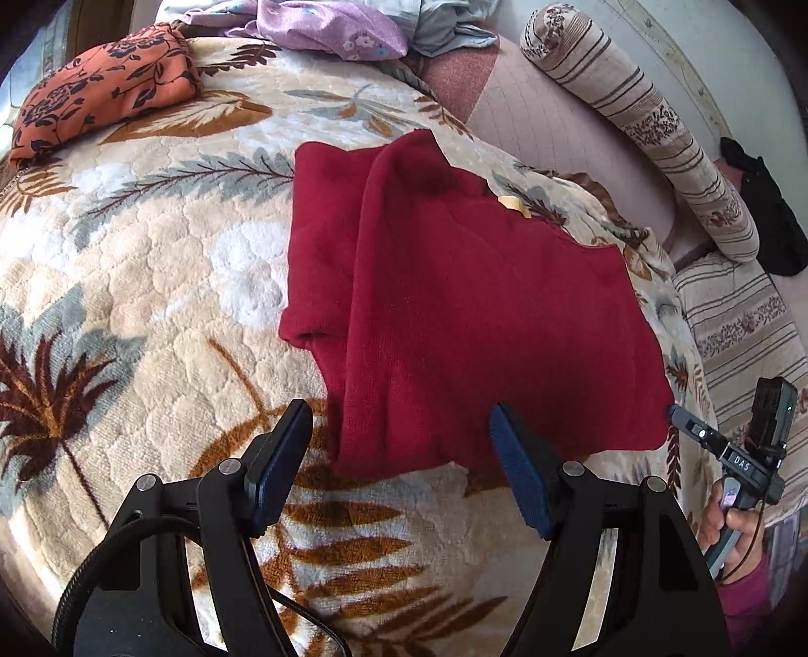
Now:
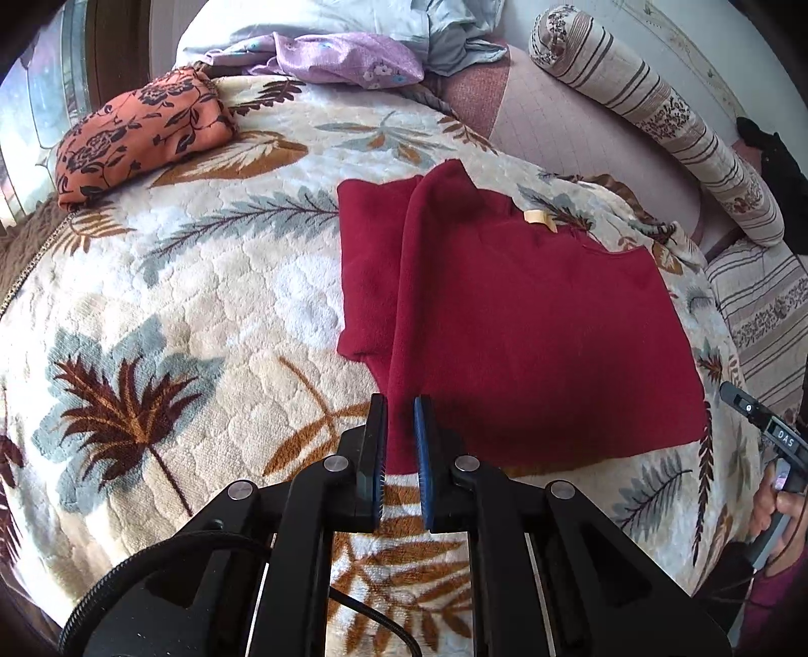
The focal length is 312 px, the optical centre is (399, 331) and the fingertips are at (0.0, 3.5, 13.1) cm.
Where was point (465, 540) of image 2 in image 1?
[429, 563]
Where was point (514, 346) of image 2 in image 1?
[480, 334]
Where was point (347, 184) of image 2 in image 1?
[307, 146]
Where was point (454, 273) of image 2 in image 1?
[422, 251]
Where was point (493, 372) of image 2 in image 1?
[455, 361]
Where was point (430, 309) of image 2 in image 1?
[392, 289]
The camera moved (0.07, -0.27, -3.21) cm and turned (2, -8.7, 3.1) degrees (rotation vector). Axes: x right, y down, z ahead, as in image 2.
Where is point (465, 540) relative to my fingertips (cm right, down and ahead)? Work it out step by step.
Same point in image 1: (429, 563)
Lens distortion: too large to triangulate
Depth ≈ 14.1 cm
Right of the camera ≈ 3.6 cm
Down from the camera ≈ 11.5 cm
Offset = (right, down, depth) − fingertips = (3.6, 11.5, 14.1) − (0.0, 3.5, 13.1) = (3.6, 8.0, 1.0) cm
If I closed now, would that point be between the fingertips? no
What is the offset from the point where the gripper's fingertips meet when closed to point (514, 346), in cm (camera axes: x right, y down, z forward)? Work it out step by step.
Same point in image 1: (480, 334)
Lens distortion: too large to triangulate
Depth ≈ 18.4 cm
Right of the camera ≈ 7.1 cm
Down from the camera ≈ 1.0 cm
Offset = (right, down, depth) − fingertips = (7.1, 1.0, 18.4) − (0.0, 3.5, 13.1) = (7.1, -2.5, 5.3) cm
If I closed now, would that point be between the fingertips? no
